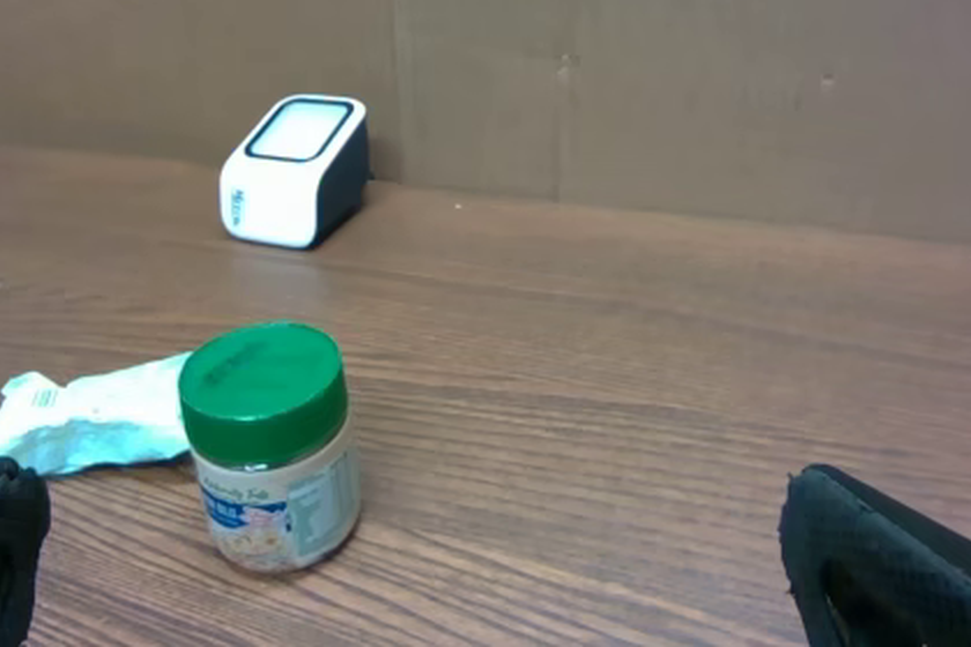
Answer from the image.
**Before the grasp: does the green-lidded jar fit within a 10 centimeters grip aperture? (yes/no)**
yes

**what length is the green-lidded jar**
~9.9 centimeters

